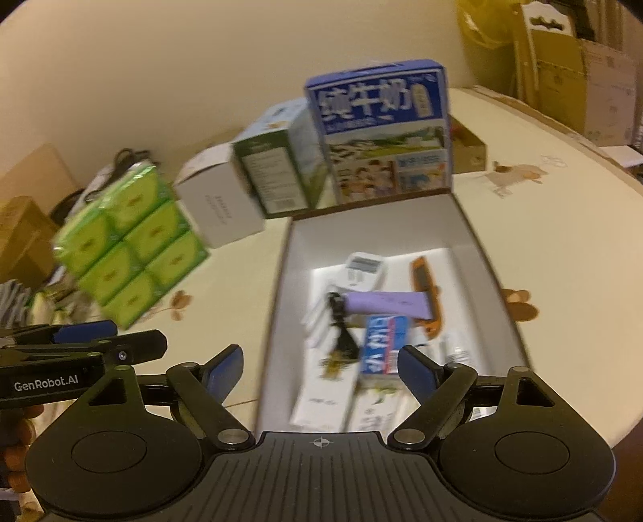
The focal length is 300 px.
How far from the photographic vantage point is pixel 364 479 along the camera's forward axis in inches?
1.79

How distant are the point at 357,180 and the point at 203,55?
0.94 m

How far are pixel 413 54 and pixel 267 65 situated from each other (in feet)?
2.03

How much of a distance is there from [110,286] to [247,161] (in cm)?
38.3

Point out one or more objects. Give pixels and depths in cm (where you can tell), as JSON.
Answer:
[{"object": "black cable", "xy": [341, 325]}, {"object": "white plug adapter", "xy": [364, 271], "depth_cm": 42.9}, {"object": "small bottle", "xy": [453, 349], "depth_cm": 32.9}, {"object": "orange utility knife", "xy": [421, 275], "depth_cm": 42.6}, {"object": "purple tube", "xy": [386, 303], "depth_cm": 36.9}]

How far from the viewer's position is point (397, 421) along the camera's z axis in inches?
11.39

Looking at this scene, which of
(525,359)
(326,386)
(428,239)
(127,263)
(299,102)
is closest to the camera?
(525,359)

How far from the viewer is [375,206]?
426 millimetres

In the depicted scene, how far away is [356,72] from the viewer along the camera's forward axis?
15.89 inches

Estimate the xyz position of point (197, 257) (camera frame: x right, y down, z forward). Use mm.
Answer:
(-273, -47, 622)

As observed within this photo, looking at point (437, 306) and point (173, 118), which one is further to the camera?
point (173, 118)

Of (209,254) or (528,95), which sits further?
(528,95)

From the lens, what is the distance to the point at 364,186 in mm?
532

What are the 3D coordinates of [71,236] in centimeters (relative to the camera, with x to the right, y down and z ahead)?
(-46.5, -7.8, 41.3)

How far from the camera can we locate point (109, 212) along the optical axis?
1.490 ft

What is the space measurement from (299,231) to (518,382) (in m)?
0.41

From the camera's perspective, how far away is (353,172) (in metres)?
0.51

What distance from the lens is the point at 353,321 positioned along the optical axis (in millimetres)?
372
